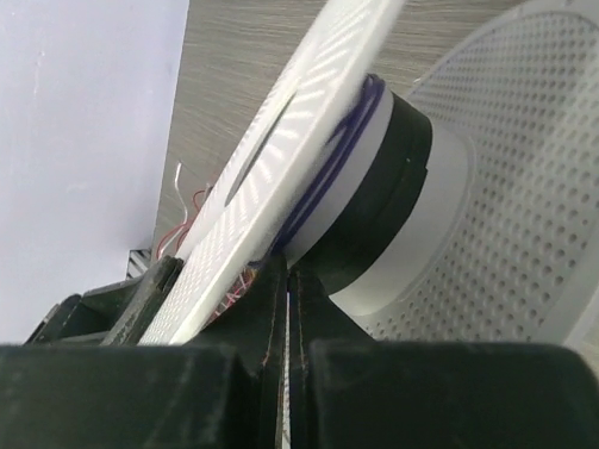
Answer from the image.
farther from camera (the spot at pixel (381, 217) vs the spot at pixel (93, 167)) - the spot at pixel (93, 167)
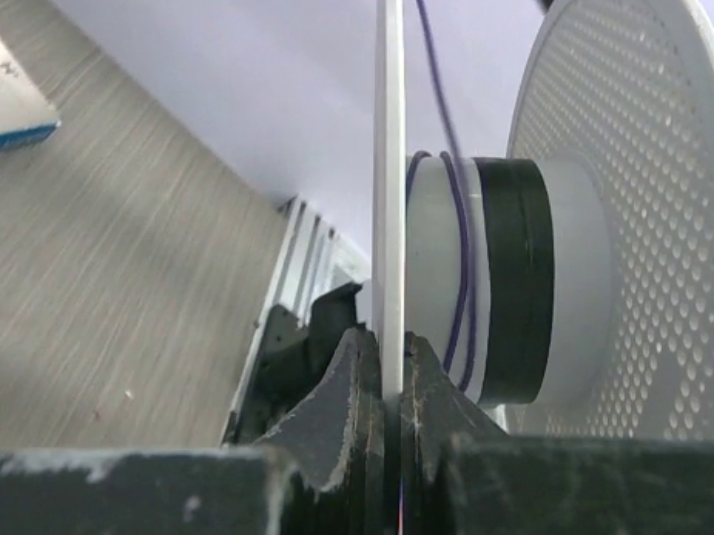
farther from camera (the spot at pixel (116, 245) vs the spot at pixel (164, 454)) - the spot at pixel (116, 245)
